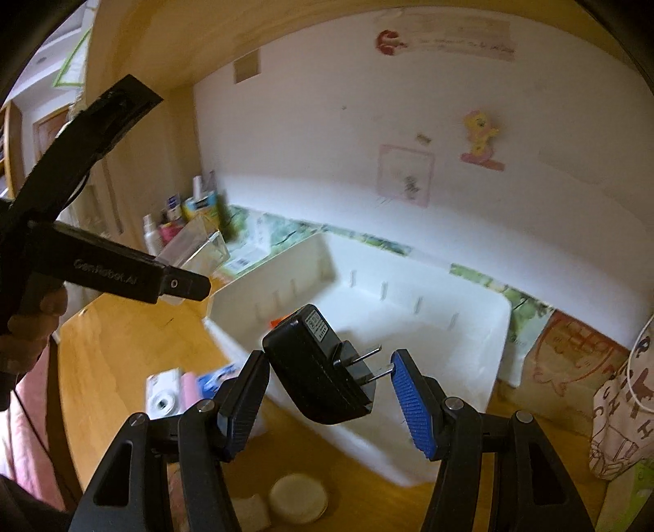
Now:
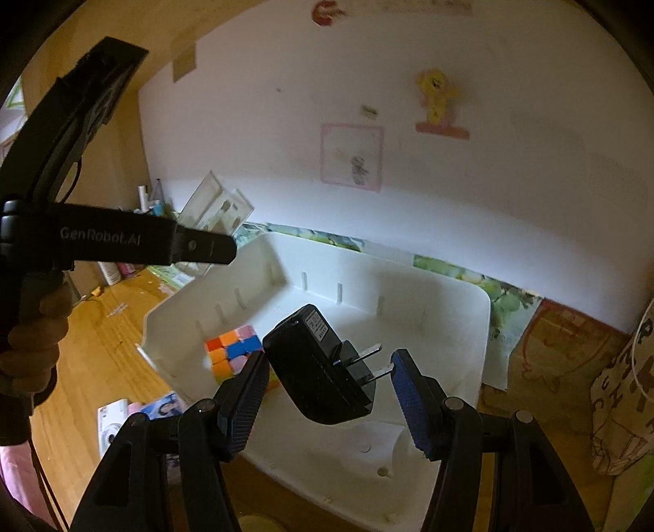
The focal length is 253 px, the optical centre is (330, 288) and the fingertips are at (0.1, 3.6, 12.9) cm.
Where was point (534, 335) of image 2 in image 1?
[546, 342]
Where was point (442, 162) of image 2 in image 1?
[480, 188]
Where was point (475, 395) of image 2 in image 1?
[489, 391]
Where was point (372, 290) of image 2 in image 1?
[413, 291]
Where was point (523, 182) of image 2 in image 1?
[545, 210]
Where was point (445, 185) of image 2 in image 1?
[481, 208]
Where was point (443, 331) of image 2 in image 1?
[468, 332]
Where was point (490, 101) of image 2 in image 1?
[523, 140]
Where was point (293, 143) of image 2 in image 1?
[354, 157]
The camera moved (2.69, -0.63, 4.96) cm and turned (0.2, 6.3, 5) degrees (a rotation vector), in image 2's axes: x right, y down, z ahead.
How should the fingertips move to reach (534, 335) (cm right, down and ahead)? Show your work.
Same point in image 1: (546, 342)
Lens distortion: too large to triangulate
Estimated depth ≈ 22.5 cm
Right of the camera ≈ 24.3 cm
Down from the camera ≈ 5.5 cm
From the fingertips = (right, down, depth) − fingertips = (24.3, 5.5, 22.5) − (0.1, 3.6, 12.9) = (24.2, 1.9, 9.6) cm
If I closed now, would that point be between the fingertips? no
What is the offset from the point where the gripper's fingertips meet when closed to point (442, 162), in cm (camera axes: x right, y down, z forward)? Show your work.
Same point in image 1: (480, 188)
Lens distortion: too large to triangulate
Estimated depth ≈ 19.6 cm
Right of the camera ≈ 10.3 cm
Down from the camera ≈ -11.7 cm
From the fingertips = (right, down, depth) − fingertips = (10.3, -11.7, 19.6) − (0.1, 3.6, 12.9) = (10.2, -15.3, 6.7) cm
If I closed now, would that point be between the fingertips? no
